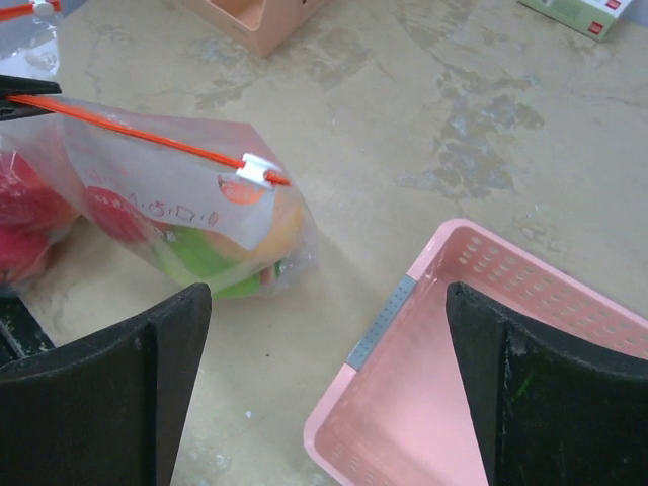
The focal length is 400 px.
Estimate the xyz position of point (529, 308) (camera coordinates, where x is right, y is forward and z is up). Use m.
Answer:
(0.183, 0.364, -0.055)

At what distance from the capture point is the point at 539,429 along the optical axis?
0.084 meters

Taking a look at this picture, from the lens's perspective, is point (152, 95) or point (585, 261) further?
point (152, 95)

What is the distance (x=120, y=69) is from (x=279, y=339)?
0.416 meters

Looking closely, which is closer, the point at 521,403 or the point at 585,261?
the point at 521,403

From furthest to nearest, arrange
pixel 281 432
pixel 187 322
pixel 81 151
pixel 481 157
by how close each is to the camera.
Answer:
pixel 481 157, pixel 281 432, pixel 81 151, pixel 187 322

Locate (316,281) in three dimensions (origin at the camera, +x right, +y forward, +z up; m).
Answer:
(-0.014, 0.393, -0.033)

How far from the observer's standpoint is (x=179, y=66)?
1.657ft

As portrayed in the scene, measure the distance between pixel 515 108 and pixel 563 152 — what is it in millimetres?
70

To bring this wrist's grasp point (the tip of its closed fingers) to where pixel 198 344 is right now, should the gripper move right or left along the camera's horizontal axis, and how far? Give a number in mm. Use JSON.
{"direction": "left", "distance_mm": 44}

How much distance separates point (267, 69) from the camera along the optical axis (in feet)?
1.602

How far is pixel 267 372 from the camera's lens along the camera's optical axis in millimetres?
369

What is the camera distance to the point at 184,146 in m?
0.193

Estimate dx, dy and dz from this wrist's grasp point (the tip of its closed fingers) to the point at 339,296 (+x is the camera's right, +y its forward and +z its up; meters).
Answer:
(0.010, 0.236, -0.030)

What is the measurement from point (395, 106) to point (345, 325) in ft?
0.828

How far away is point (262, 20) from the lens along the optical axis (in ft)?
1.486

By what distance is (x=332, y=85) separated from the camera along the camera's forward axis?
18.50 inches

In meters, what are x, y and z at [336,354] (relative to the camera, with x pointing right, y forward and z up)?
(0.005, 0.368, -0.098)

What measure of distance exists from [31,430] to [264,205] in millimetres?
159

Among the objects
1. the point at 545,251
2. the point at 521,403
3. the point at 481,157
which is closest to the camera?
the point at 521,403

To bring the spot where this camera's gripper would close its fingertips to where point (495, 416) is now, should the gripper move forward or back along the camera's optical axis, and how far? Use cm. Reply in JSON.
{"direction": "back", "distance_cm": 4.4}

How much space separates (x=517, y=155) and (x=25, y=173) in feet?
1.517

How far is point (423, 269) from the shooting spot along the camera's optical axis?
0.987ft

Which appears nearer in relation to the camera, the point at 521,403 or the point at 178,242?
the point at 521,403

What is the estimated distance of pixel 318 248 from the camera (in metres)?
0.403

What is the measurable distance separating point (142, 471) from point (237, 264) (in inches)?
6.26

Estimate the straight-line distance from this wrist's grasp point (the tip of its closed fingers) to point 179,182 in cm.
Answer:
10.8
